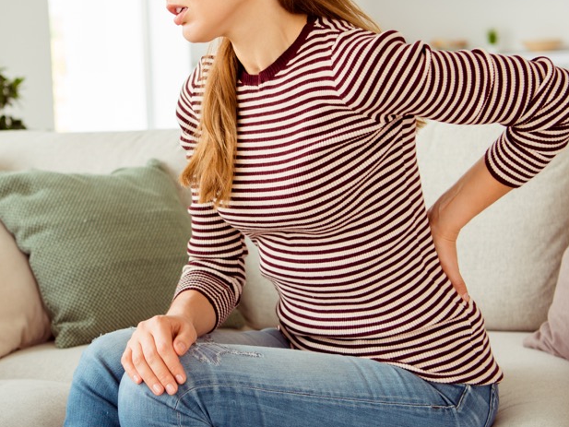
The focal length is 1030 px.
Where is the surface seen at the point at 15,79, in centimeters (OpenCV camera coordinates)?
(-86, -43, 325)

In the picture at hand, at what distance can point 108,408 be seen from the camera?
57.3 inches

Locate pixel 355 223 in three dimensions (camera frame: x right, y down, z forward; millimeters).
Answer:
(99, 14, 1451)

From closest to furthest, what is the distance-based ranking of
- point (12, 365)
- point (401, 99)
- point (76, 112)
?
1. point (401, 99)
2. point (12, 365)
3. point (76, 112)

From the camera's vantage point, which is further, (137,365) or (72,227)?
(72,227)

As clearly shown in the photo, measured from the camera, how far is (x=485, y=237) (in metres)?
2.18

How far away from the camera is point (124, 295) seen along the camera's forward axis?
83.2 inches

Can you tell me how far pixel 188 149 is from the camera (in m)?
1.64

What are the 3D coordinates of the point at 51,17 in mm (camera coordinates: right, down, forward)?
(-1075, -904, 4665)

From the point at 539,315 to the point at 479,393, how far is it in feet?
2.20

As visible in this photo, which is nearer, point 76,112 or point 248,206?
point 248,206

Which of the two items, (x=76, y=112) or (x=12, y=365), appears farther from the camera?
(x=76, y=112)

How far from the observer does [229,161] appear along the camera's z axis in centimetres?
147

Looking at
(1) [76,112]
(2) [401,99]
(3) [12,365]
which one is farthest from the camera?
(1) [76,112]

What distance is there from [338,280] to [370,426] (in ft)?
0.68

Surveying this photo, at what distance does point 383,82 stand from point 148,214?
0.98 m

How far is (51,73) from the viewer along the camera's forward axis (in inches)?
173

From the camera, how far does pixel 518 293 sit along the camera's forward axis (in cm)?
216

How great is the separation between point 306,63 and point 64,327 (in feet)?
3.04

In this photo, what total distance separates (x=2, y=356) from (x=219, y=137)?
0.85 metres

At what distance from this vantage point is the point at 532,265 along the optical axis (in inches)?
84.7

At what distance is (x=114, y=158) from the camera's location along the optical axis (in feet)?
8.28

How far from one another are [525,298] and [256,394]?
94 cm
